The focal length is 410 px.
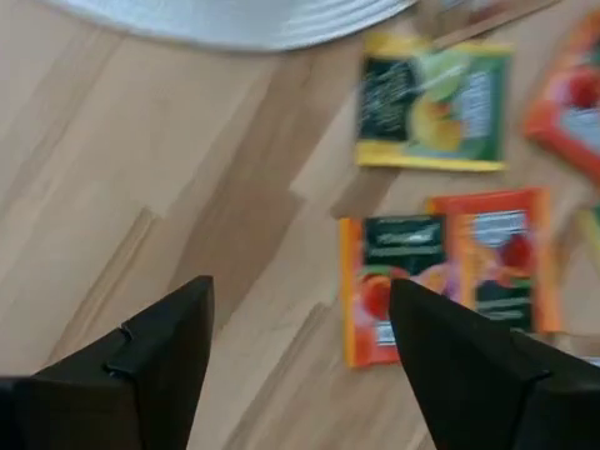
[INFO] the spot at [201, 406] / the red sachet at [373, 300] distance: 4.1 in.
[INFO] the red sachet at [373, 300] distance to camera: 8.3 in.
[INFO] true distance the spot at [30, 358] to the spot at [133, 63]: 6.2 in.
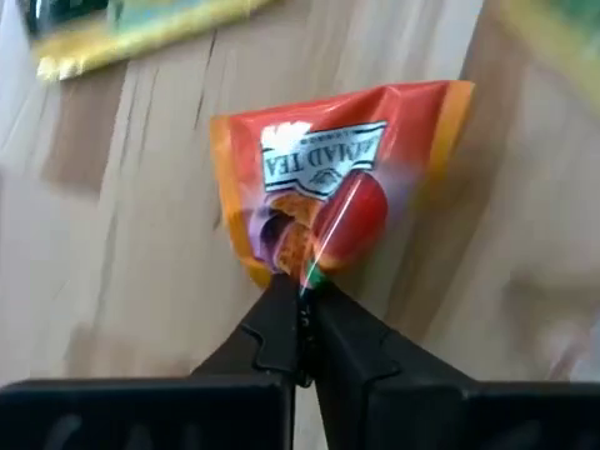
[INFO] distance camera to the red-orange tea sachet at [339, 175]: 3.6 in.
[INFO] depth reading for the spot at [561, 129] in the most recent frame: 3.5 in.
